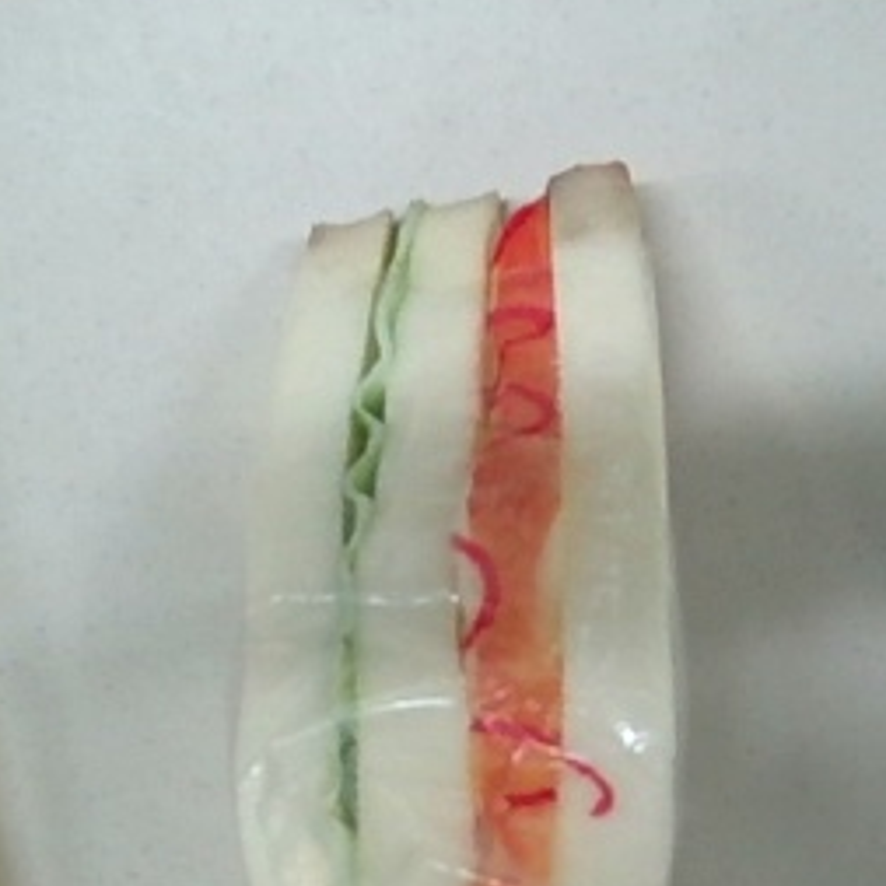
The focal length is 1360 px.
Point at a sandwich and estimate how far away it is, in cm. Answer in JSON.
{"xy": [464, 796], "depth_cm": 13.8}
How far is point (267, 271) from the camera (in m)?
0.196
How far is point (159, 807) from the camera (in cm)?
21.8
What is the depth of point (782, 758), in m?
0.212
